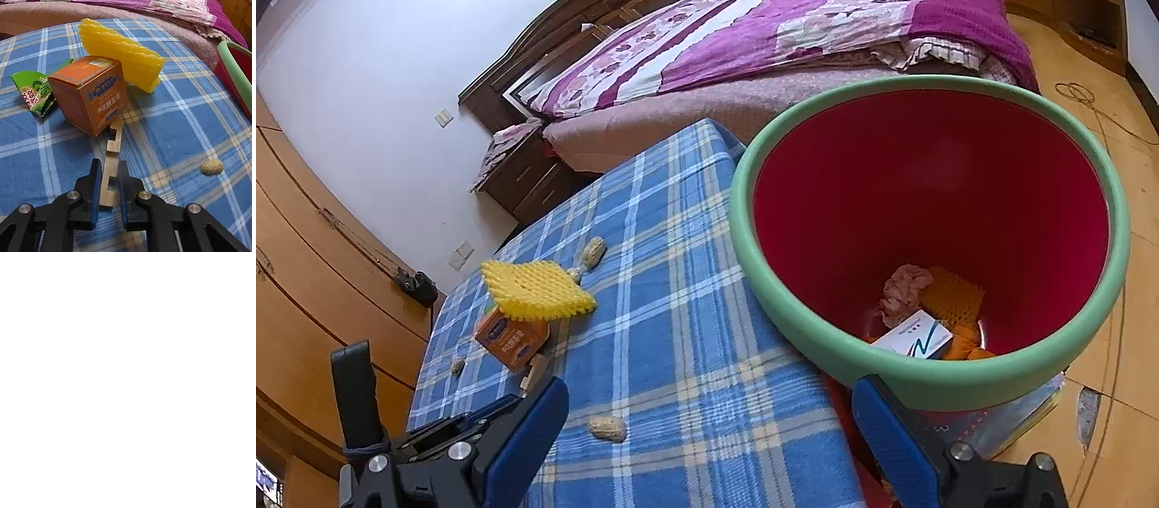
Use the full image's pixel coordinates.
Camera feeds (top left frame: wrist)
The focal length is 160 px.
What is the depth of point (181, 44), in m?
0.261
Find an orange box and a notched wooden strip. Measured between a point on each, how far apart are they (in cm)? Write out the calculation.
Orange box: pixel (91, 93), depth ≈ 10.5 cm
Notched wooden strip: pixel (112, 157), depth ≈ 13.1 cm
Offset in the image plane ≈ 5.0 cm
Depth offset = 13.1 − 10.5 = 2.6 cm
Distance = √(offset in the image plane² + depth offset²) = √(5.0² + 2.6²) = 5.6 cm
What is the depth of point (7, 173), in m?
0.117
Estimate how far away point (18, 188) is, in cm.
11.1
